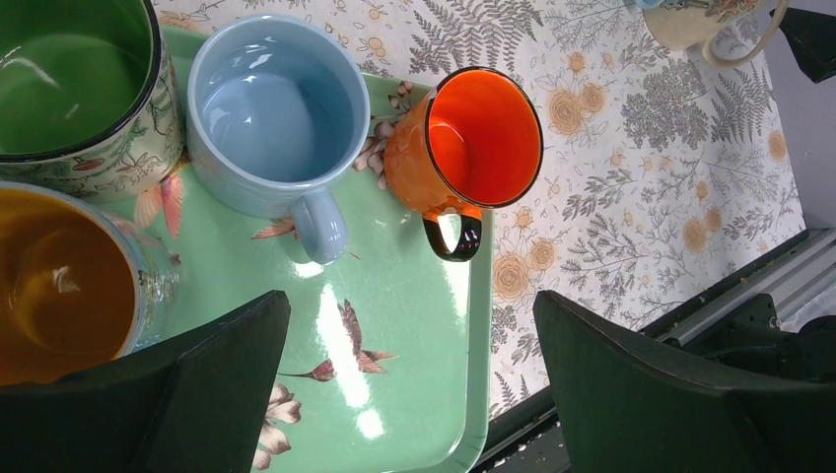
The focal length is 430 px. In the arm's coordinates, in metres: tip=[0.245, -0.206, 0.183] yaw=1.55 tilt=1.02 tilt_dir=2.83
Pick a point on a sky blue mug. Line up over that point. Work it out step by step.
Sky blue mug: pixel (280, 113)
Going straight down, the gripper lands at: (317, 284)
Error right in the picture ~ -0.030 m
Error up in the picture ~ 0.117 m
Picture right, in the arm's axes = (cos(yaw), sin(yaw)) = (cos(1.55), sin(1.55)) = (0.021, 1.000)
Picture up, in the arm's axes = (-sin(yaw), cos(yaw)) = (-1.000, 0.021)
Move = error right * picture right + error up * picture up = -0.030 * (0.021, 1.000) + 0.117 * (-1.000, 0.021) = (-0.118, -0.028) m
New position = tip + move = (0.245, -0.206) + (-0.118, -0.028) = (0.127, -0.234) m
Length of the move = sqrt((-0.118)**2 + (-0.028)**2) = 0.121 m
Lined up already (within 0.02 m)? 0.121 >= 0.02, so no
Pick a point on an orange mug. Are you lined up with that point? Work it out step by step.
Orange mug: pixel (462, 155)
Going straight down, the gripper lands at: (317, 284)
Error right in the picture ~ 0.113 m
Error up in the picture ~ 0.105 m
Picture right, in the arm's axes = (cos(yaw), sin(yaw)) = (cos(1.55), sin(1.55)) = (0.021, 1.000)
Picture up, in the arm's axes = (-sin(yaw), cos(yaw)) = (-1.000, 0.021)
Move = error right * picture right + error up * picture up = 0.113 * (0.021, 1.000) + 0.105 * (-1.000, 0.021) = (-0.103, 0.115) m
New position = tip + move = (0.245, -0.206) + (-0.103, 0.115) = (0.142, -0.091) m
Length of the move = sqrt((-0.103)**2 + 0.115**2) = 0.154 m
Lined up (within 0.02 m)? 0.154 >= 0.02, so no
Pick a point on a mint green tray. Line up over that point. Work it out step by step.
Mint green tray: pixel (392, 418)
Going straight down, the gripper lands at: (317, 284)
Error right in the picture ~ 0.058 m
Error up in the picture ~ -0.101 m
Picture right, in the arm's axes = (cos(yaw), sin(yaw)) = (cos(1.55), sin(1.55)) = (0.021, 1.000)
Picture up, in the arm's axes = (-sin(yaw), cos(yaw)) = (-1.000, 0.021)
Move = error right * picture right + error up * picture up = 0.058 * (0.021, 1.000) + (-0.101) * (-1.000, 0.021) = (0.102, 0.056) m
New position = tip + move = (0.245, -0.206) + (0.102, 0.056) = (0.347, -0.150) m
Length of the move = sqrt(0.102**2 + 0.056**2) = 0.116 m
Lined up already (within 0.02 m)? 0.116 >= 0.02, so no
